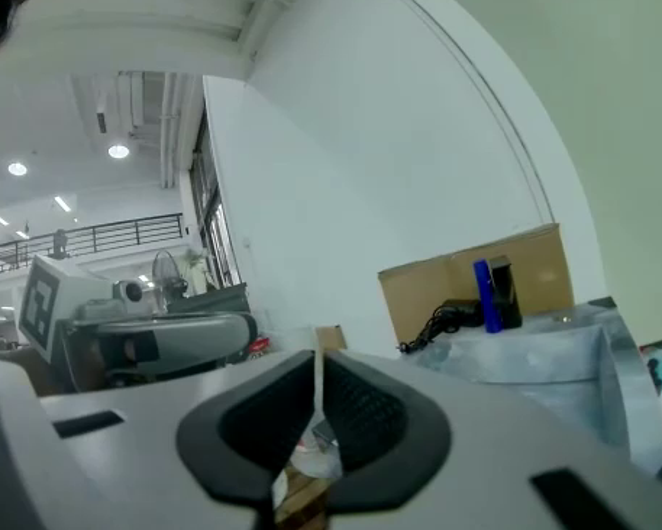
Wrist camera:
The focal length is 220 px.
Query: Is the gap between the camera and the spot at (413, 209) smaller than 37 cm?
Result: No
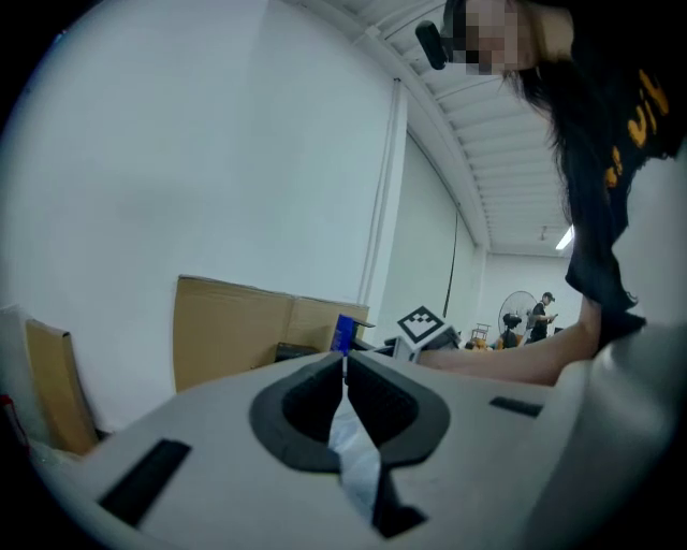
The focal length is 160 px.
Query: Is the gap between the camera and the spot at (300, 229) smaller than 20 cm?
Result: No
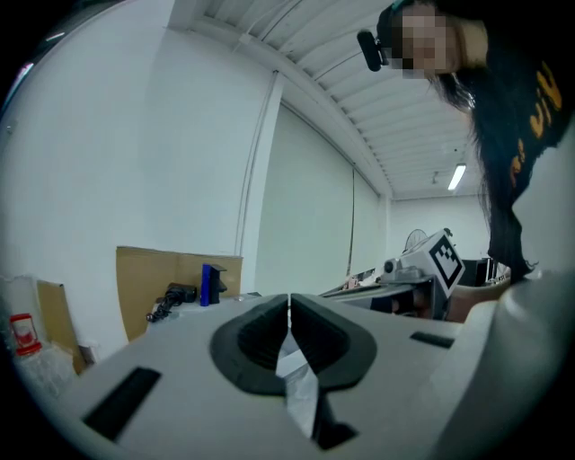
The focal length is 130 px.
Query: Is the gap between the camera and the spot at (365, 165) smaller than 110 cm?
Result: No
